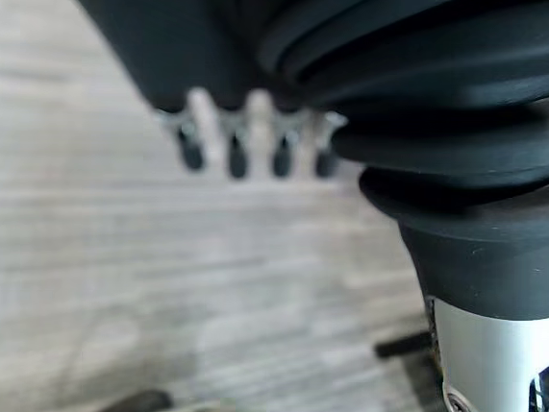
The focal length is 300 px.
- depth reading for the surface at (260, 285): 0.525 meters
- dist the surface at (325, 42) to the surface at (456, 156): 0.037 meters
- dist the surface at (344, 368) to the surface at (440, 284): 0.501 meters
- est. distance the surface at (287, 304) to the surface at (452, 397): 0.398 meters
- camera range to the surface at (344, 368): 0.520 meters
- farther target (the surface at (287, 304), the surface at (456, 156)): the surface at (287, 304)
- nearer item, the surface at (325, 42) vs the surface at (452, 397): the surface at (325, 42)
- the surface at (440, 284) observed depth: 0.101 meters
